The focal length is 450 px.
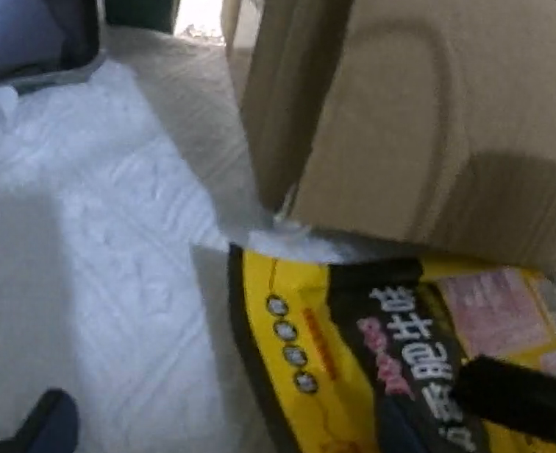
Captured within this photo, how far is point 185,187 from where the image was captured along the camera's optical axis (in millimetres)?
186

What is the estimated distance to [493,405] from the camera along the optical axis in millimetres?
115

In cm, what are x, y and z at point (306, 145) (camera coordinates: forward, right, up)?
(14.5, 0.9, 2.6)

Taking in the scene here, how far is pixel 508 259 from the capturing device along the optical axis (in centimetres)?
19.1

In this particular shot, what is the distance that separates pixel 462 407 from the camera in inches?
4.93

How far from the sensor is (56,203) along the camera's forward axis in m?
0.158

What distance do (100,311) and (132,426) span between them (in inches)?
1.55

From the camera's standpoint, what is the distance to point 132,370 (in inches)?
4.77

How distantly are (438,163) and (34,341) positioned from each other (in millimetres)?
148

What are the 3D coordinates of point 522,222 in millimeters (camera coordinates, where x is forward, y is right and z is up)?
(181, 109, 5)

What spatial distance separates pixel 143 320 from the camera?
0.135m

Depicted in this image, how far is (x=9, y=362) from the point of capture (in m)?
0.109

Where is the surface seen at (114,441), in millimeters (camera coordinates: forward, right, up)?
(104, -43, -57)

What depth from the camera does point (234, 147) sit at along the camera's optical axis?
219mm

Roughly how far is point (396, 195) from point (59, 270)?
0.120 m

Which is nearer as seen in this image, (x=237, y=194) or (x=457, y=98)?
(x=457, y=98)

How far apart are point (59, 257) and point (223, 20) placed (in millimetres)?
261

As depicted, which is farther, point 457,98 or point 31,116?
point 31,116

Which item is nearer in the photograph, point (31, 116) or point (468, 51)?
point (468, 51)

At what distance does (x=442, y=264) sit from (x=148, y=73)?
0.195 metres

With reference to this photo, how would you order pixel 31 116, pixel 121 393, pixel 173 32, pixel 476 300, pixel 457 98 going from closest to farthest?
pixel 121 393
pixel 457 98
pixel 476 300
pixel 31 116
pixel 173 32

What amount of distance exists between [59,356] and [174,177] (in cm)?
9.5

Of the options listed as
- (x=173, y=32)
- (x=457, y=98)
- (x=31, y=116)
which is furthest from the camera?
(x=173, y=32)
